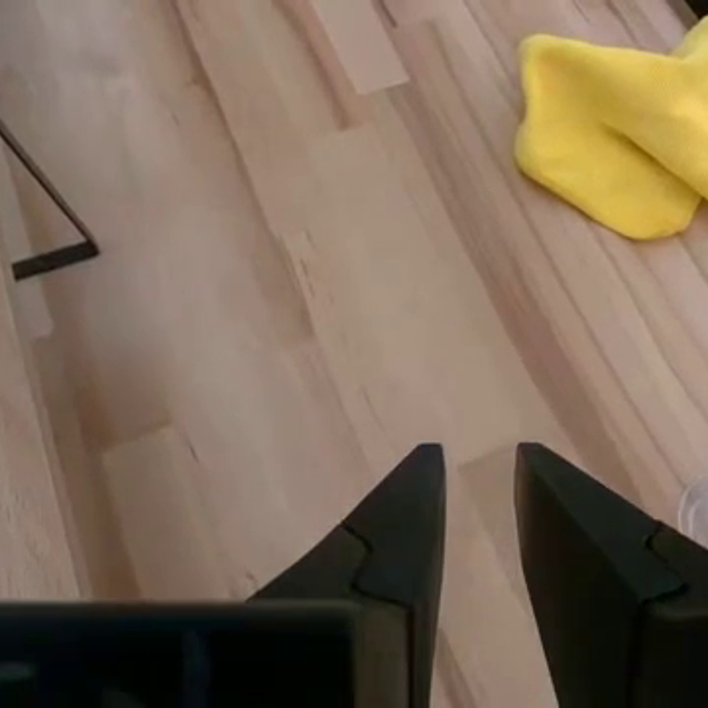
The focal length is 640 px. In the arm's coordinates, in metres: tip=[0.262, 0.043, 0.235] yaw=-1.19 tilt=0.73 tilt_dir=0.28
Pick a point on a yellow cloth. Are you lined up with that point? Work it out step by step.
Yellow cloth: pixel (657, 130)
Spot straight below the gripper: (403, 560)
Offset right in the image ≈ 0.162 m
Offset up in the image ≈ 0.270 m
Image right, in the arm's axes = (cos(yaw), sin(yaw)) = (cos(-1.19), sin(-1.19)) = (0.372, -0.928)
Image up, in the arm's axes = (-sin(yaw), cos(yaw)) = (0.928, 0.372)
Move = offset right · image right + offset up · image up = 0.162 · (0.372, -0.928) + 0.270 · (0.928, 0.372) = (0.311, -0.050) m
Target = tip + move = (0.262, 0.043) + (0.311, -0.050) = (0.573, -0.007) m
Distance to move = √(0.311² + (-0.050)²) = 0.315 m
Lined up (within 0.02 m)? 0.315 ≥ 0.02, so no
